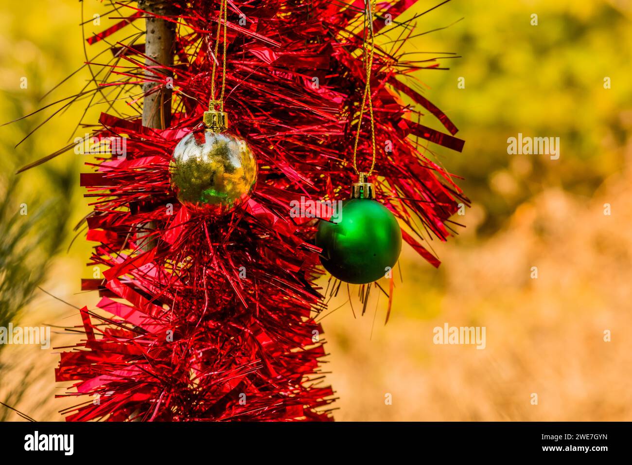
The span of the gold christmas ball ornament located at (212,168) from edge to edge is 1.5 inches.
The physical width of the green christmas ball ornament located at (360,238) comes out to 1.7 inches.
The distance between the lens and the green christmas ball ornament located at (360,238) is 18.0 inches.
As far as I can tell, the gold christmas ball ornament located at (212,168) is 16.3 inches from the camera.
A string stretched from the gold christmas ball ornament located at (212,168) to the green christmas ball ornament located at (360,238) would measure 3.4 inches.
